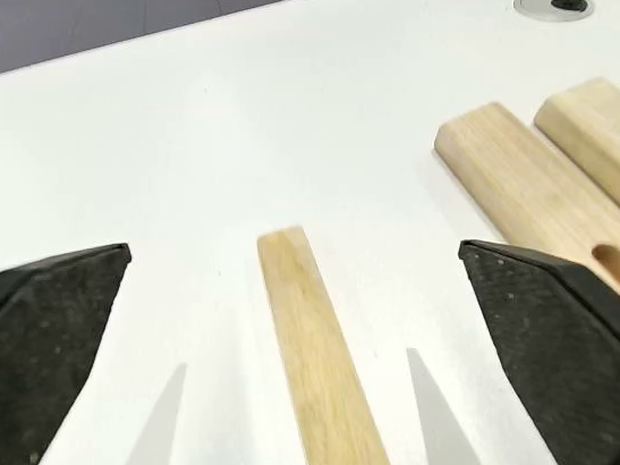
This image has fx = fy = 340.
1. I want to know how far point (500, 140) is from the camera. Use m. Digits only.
0.179
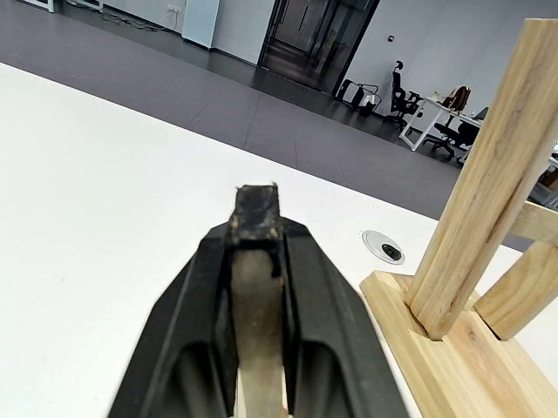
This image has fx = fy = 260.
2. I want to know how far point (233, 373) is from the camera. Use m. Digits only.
0.067
